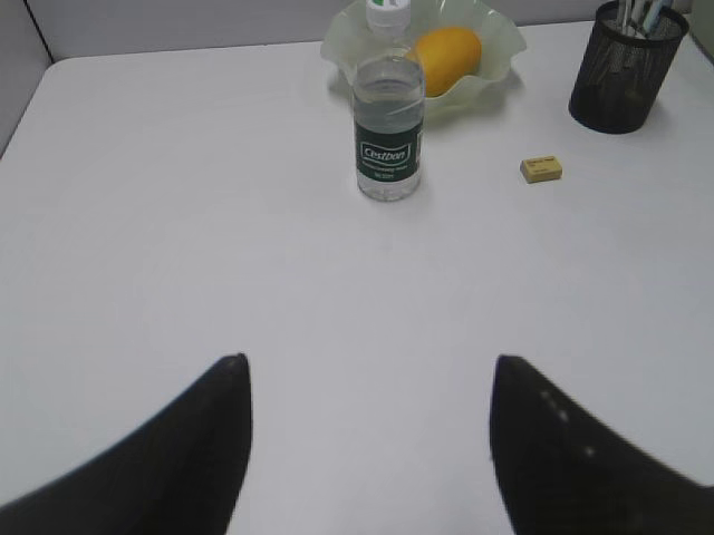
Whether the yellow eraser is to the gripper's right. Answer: yes
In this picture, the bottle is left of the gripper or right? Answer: right
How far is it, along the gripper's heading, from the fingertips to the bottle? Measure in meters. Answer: 0.322 m
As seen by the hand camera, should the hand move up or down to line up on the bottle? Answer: up
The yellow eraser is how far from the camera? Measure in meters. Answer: 0.495 m
